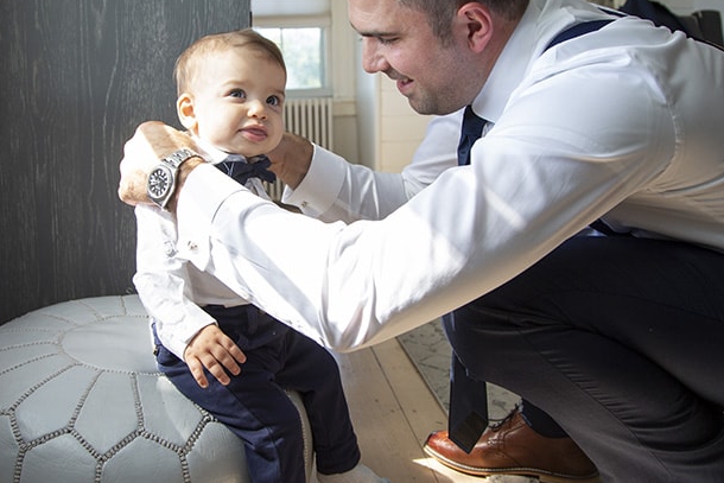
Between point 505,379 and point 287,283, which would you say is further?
point 505,379

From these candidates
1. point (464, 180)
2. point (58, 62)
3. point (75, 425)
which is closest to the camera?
point (464, 180)

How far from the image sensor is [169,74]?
165cm

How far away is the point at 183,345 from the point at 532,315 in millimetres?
512

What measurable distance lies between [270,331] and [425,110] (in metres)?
0.42

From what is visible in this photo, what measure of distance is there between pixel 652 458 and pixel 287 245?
64cm

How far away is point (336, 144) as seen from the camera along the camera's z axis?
5.60m

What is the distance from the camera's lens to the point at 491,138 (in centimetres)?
94

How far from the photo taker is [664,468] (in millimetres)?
1221

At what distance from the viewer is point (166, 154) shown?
43.4 inches

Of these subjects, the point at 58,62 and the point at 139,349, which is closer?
the point at 139,349

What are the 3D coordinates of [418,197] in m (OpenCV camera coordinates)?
(0.06, -0.05, 0.94)

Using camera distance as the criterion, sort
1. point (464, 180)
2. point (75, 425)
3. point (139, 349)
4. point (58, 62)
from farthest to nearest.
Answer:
point (58, 62) → point (139, 349) → point (75, 425) → point (464, 180)

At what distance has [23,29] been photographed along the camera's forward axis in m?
1.61

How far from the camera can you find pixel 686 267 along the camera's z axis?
1.22m

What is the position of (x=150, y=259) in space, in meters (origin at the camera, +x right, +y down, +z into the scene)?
(-0.32, 0.03, 1.20)

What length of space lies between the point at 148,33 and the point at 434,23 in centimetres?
75

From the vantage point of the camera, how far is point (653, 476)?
124 centimetres

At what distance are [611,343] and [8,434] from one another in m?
0.87

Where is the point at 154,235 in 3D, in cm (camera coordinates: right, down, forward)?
(-31, -1, 120)

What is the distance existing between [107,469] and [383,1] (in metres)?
0.74

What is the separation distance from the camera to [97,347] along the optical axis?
1.32 metres

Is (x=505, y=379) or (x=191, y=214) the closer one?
(x=191, y=214)
